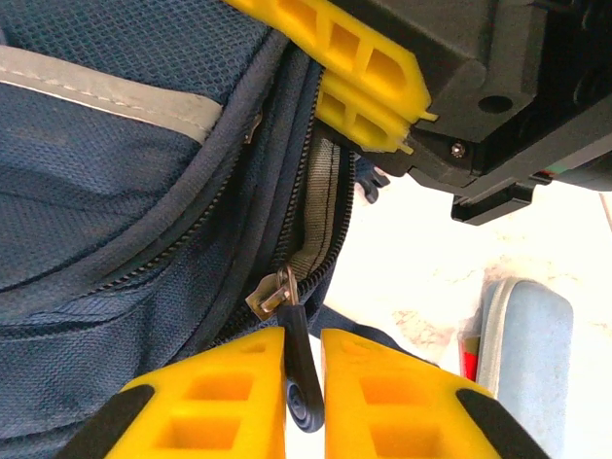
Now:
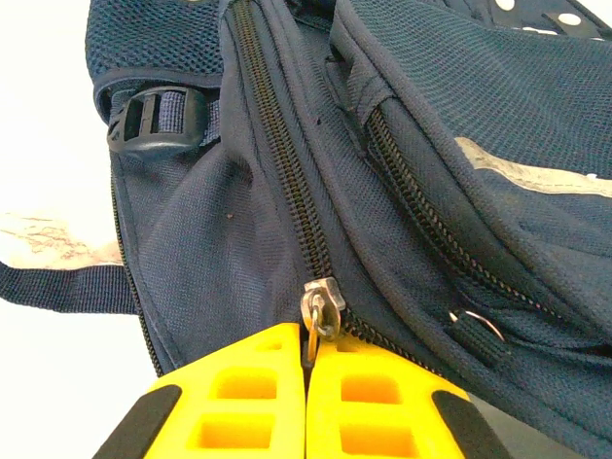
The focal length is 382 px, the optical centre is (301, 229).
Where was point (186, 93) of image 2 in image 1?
out of view
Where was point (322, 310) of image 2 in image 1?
moved
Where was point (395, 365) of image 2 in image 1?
on the gripper
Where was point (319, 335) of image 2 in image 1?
moved
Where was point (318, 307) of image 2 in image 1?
moved
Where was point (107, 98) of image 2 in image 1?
out of view
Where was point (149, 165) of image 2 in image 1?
out of view
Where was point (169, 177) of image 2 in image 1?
out of view
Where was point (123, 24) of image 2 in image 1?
out of view
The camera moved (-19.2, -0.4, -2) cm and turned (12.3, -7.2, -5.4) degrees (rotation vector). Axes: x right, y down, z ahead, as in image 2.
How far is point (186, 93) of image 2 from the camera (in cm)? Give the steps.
Match in image 1: out of view, so can't triangulate
Depth ≈ 14.2 cm
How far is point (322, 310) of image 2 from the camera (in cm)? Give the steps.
Match in image 1: it moved, so can't triangulate
Depth ≈ 8.5 cm
